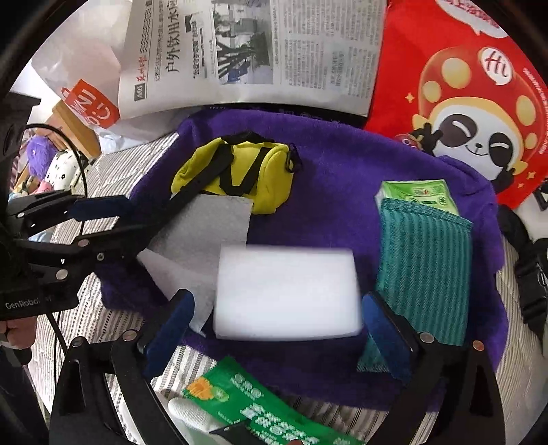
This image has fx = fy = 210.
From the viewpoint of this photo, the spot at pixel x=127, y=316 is 5.9 inches away.
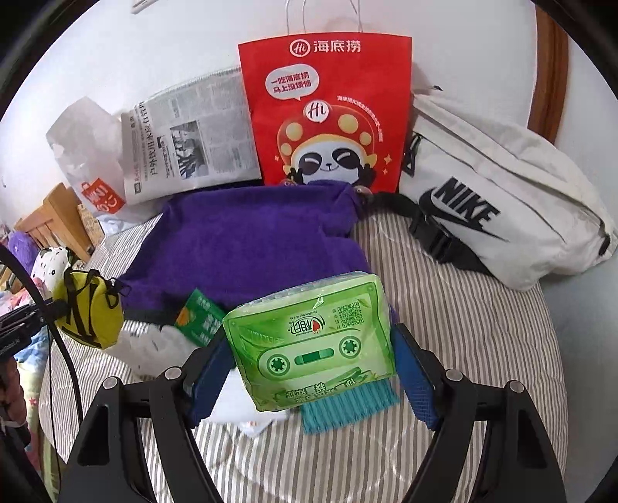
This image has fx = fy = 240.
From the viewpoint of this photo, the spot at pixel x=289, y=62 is 9.1 inches away.
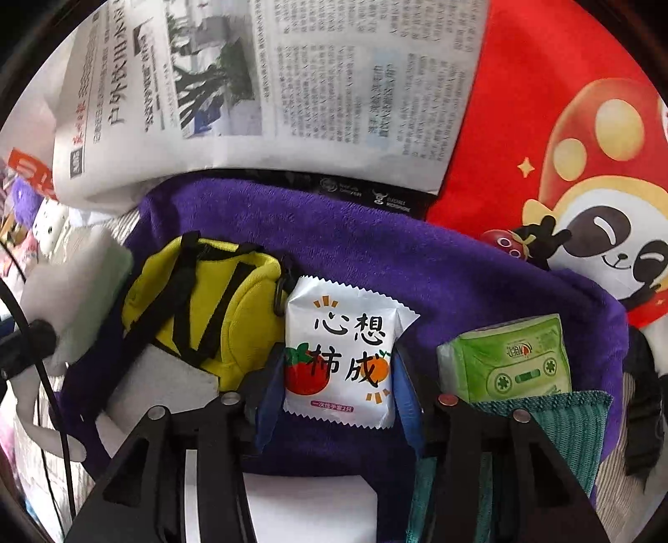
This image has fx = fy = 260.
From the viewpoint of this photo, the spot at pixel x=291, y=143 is 4.6 inches away.
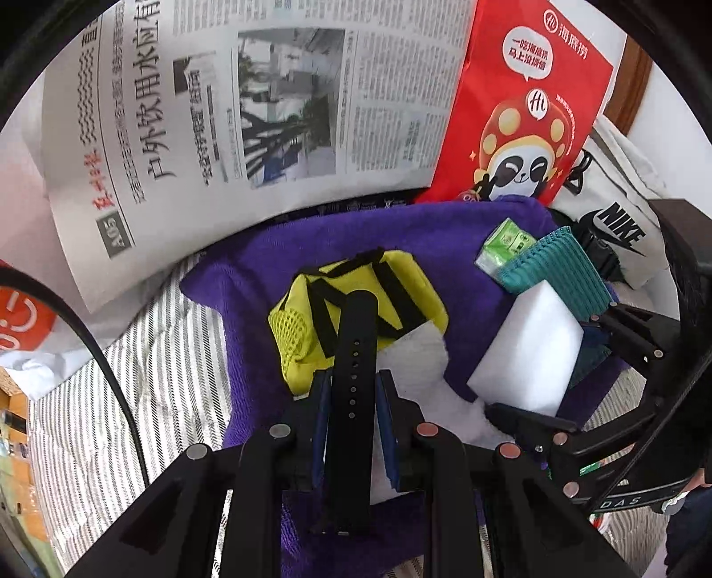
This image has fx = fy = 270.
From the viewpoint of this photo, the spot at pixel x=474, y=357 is 7.0 inches away.
